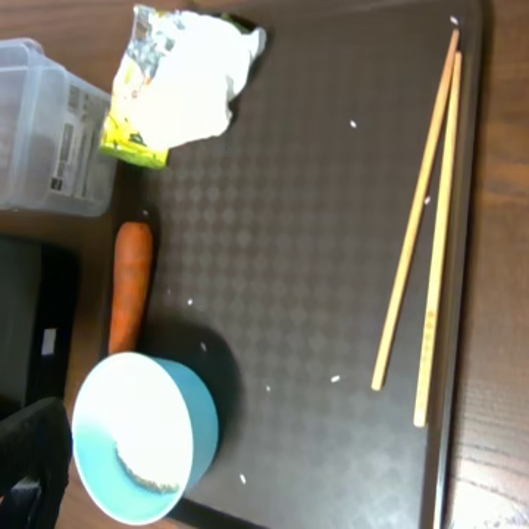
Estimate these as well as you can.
The sideways correction needed to align the end effector with the carrot is 15.1 cm to the left.
Along the gripper's pointing direction, the carrot lies ahead of the fingertips by 28.9 cm.
